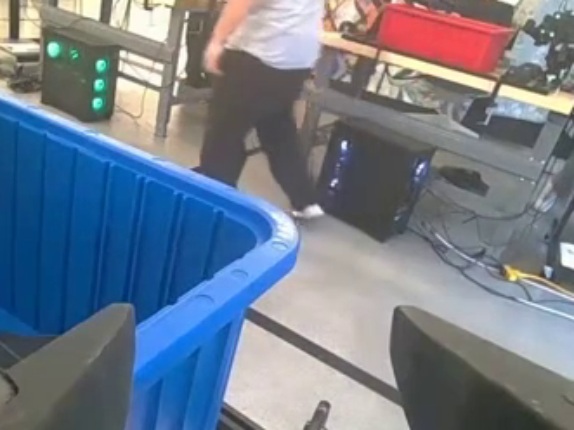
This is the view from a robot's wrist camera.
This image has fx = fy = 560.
closer: the spot at <264, 408> or the table at <356, 51>: the spot at <264, 408>
point-to-point distance the spot at <264, 408>–the table at <356, 51>: 2.0m
the spot at <295, 389> camera distance: 1.8m
estimated depth of the spot at <58, 56>: 3.5m
the spot at <502, 236> depth: 3.1m
3D distance between the spot at <502, 236> and the spot at <469, 299>: 0.6m
the spot at <469, 299> depth (from camera): 2.7m
